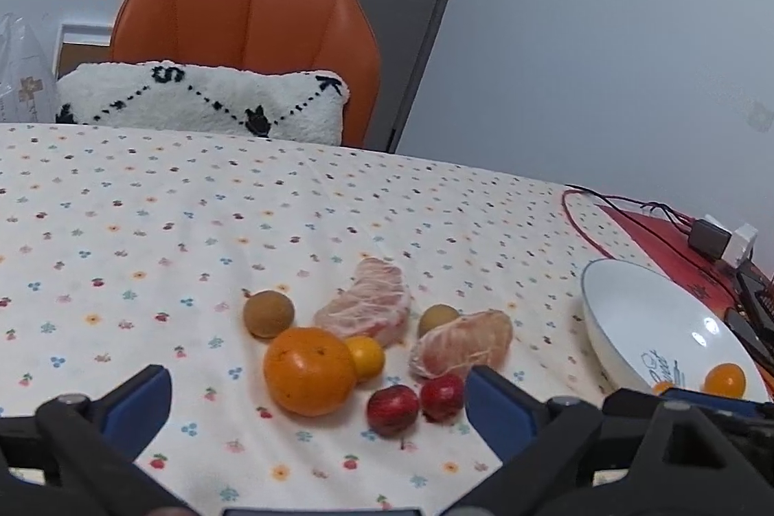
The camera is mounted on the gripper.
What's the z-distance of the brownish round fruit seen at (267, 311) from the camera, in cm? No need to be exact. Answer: Its depth is about 26 centimetres.
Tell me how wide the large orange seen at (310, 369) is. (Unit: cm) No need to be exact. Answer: Probably around 4 centimetres.
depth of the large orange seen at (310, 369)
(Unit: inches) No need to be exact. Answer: Somewhere near 9 inches.
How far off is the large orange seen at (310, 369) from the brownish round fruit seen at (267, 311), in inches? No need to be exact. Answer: Approximately 2 inches.
